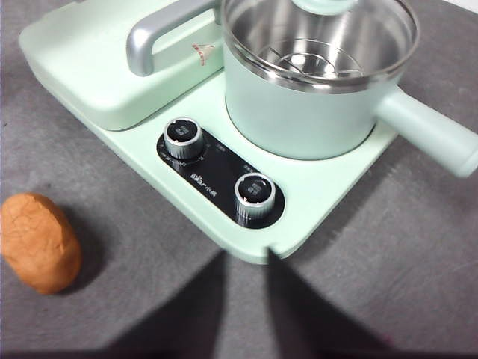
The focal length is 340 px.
<question>After spinning the image half a turn, is the steel pot located at (312,78) on the right-hand side?</question>
<answer>No</answer>
<question>Relative to the potato, does the gripper go toward or away from it when sliding slightly left in the camera's view?</question>
<answer>Toward</answer>
